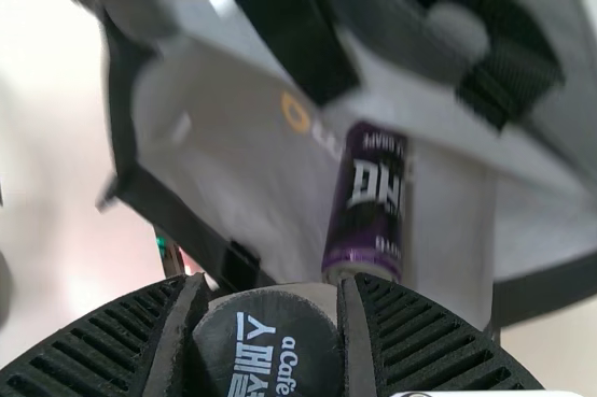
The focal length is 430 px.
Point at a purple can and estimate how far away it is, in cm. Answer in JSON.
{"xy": [364, 228], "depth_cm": 29.3}
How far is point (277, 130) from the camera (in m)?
0.340
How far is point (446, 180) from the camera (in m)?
0.385
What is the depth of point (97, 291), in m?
0.362
